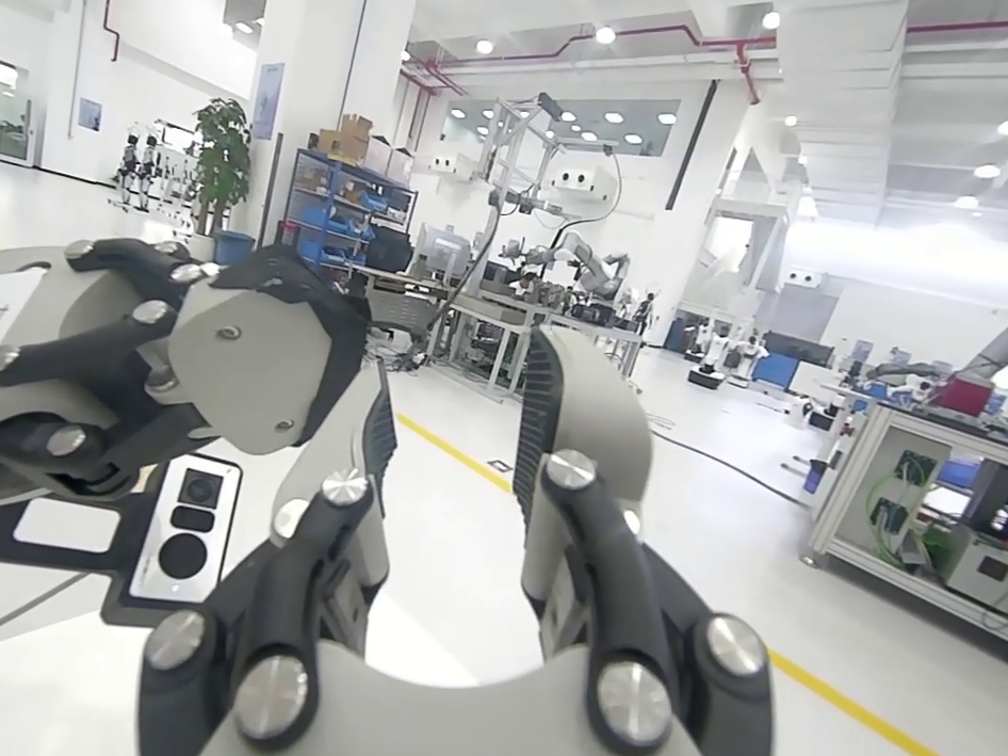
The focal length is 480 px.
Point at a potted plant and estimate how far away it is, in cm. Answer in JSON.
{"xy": [224, 134], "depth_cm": 504.0}
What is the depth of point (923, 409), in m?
2.45
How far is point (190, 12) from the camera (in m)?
6.18
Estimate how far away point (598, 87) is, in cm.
656.1
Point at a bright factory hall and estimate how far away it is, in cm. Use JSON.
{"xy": [668, 189], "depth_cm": 629.8}
